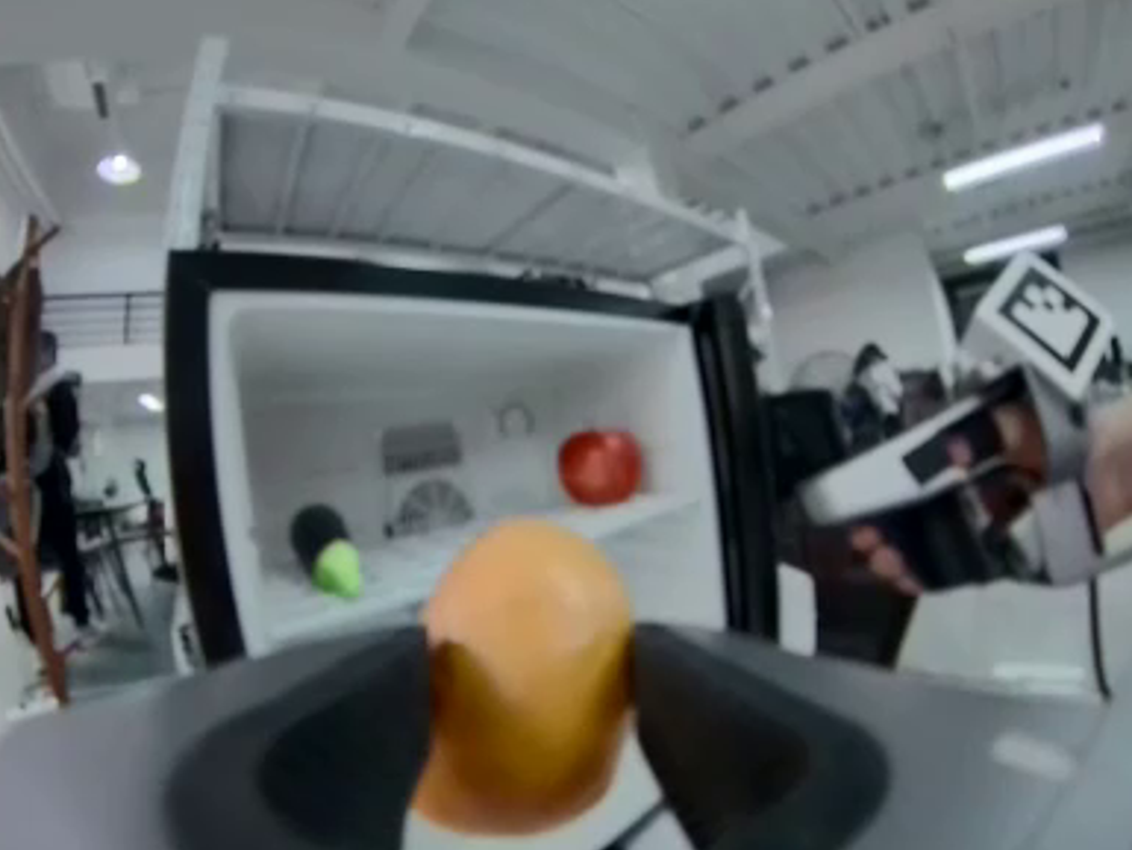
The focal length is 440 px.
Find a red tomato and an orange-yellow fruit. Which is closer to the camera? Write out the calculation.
Red tomato: pixel (604, 466), depth ~ 37.2 cm
Orange-yellow fruit: pixel (524, 672), depth ~ 9.0 cm
Depths: 9.0 < 37.2
Closer: orange-yellow fruit
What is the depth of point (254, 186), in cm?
93.7
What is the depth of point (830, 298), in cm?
403.5
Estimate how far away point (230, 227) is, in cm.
109.1
